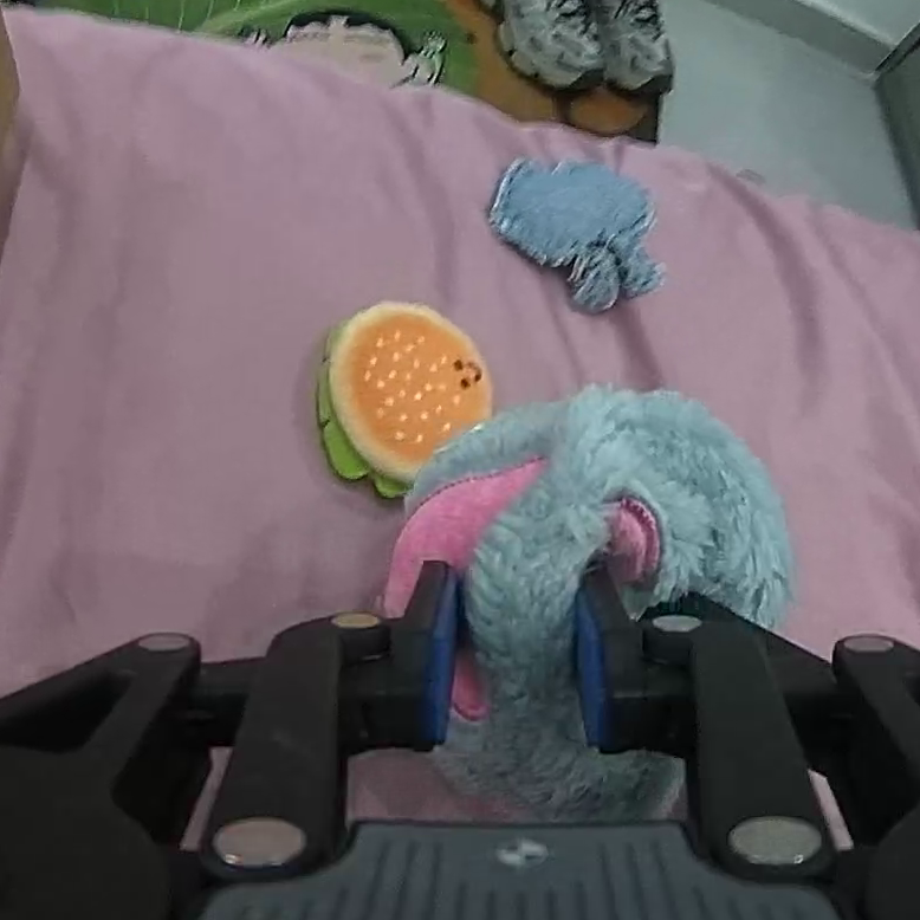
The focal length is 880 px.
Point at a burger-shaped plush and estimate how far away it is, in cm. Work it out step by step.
Pixel: (405, 397)
Edge pixels: (325, 452), (458, 328)
Size in the image = √((458 - 325)² + (452 - 328)²) = 182 px
Physical size ≈ 5.5 cm
Depth = focal length × physical size / size in the image = 880 × 5.5 / 182 = 26.6 cm
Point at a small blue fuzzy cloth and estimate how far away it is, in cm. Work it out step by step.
Pixel: (582, 232)
Edge pixels: (513, 163), (656, 287)
Size in the image = √((656 - 513)² + (287 - 163)²) = 189 px
Physical size ≈ 7.1 cm
Depth = focal length × physical size / size in the image = 880 × 7.1 / 189 = 33.1 cm
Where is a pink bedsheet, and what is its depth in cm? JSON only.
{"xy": [174, 250], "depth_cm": 27.4}
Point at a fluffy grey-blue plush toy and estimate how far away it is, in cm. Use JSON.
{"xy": [623, 486], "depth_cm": 13.7}
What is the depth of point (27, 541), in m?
0.215
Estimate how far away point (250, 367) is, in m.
0.267
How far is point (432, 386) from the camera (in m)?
0.260
